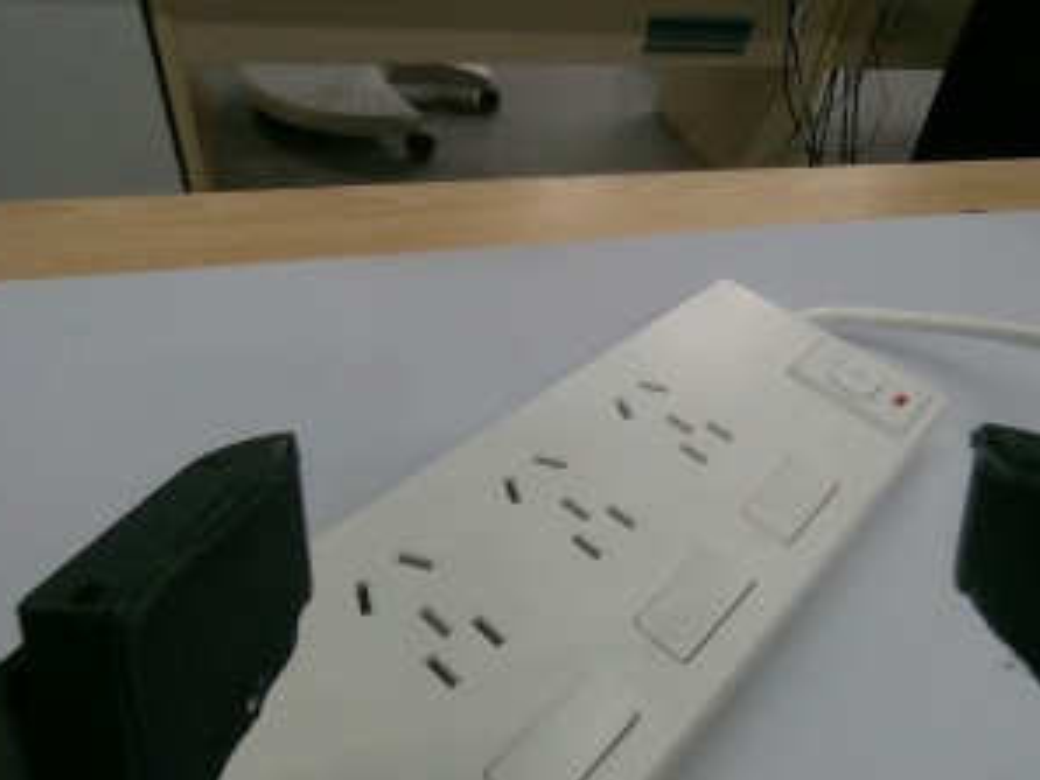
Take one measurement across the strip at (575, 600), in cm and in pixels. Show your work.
True span ~ 8.5 cm
Opposite edges: (416, 476), (714, 708)
Span in pixels = sqrt((714 - 416)**2 + (708 - 476)**2) = 378 px
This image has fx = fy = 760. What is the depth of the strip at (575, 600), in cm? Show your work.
Depth = focal length * true span / span in pixels = 760 * 8.5 / 378 = 17.1 cm
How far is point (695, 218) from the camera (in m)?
0.388
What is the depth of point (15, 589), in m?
0.175
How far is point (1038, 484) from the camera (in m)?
0.081
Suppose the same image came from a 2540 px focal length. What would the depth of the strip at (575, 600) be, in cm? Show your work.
Depth = focal length * true span / span in pixels = 2540 * 8.5 / 378 = 57.1 cm
